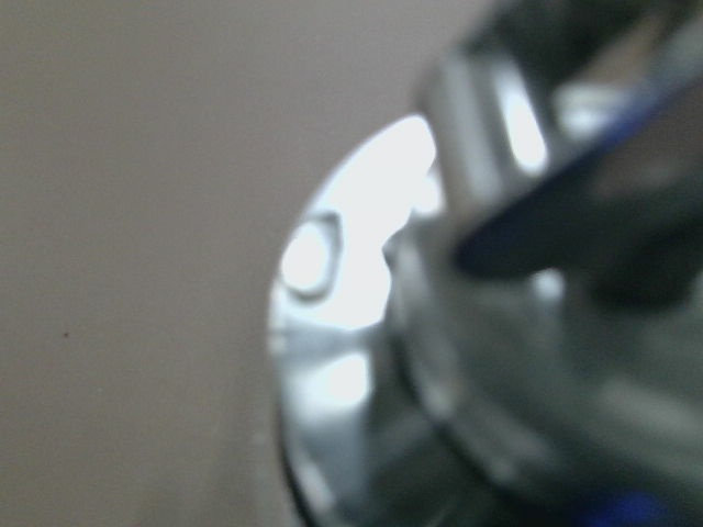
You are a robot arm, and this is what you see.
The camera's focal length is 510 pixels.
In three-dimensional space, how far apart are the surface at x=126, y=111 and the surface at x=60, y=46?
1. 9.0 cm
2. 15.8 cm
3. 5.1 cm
1
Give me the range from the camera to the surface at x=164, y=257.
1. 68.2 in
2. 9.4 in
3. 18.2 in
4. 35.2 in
2
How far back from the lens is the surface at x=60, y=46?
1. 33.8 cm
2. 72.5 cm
1
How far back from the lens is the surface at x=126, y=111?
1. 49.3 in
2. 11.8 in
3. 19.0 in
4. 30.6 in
2
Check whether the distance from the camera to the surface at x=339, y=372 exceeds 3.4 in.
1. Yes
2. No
1
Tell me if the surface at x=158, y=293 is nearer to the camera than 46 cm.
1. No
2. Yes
2
